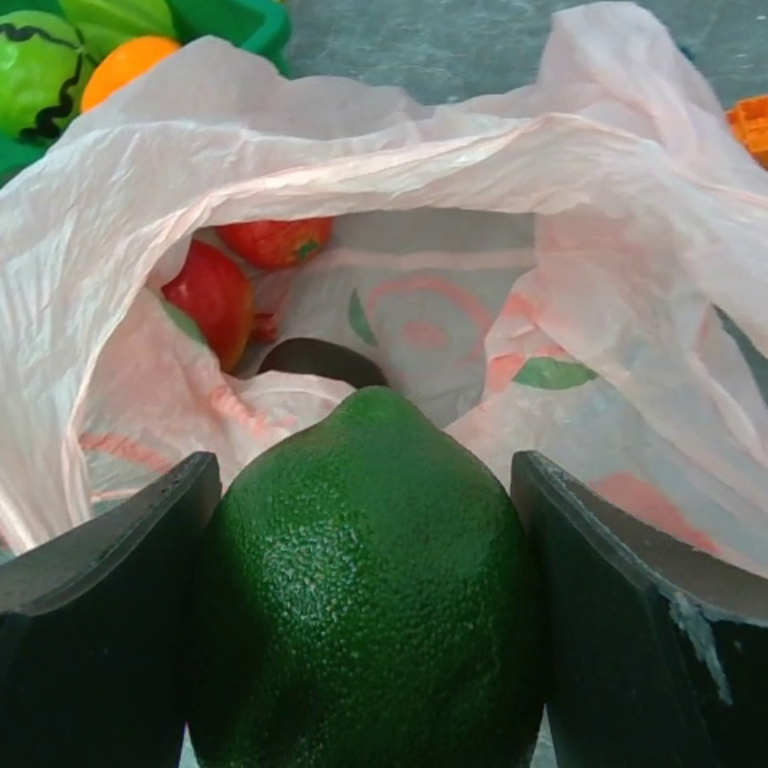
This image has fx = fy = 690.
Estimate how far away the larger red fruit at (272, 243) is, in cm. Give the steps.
Physical size ≈ 5.2 cm
Edge pixels: (228, 246), (329, 241)
Size in the image = √((329 − 228)² + (246 − 241)²) = 101 px
Distance = focal length × physical size ÷ size in the image = 690 × 5.2 ÷ 101 = 35.5 cm
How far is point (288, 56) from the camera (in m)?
0.45
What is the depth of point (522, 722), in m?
0.11
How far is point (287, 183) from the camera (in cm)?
21.7
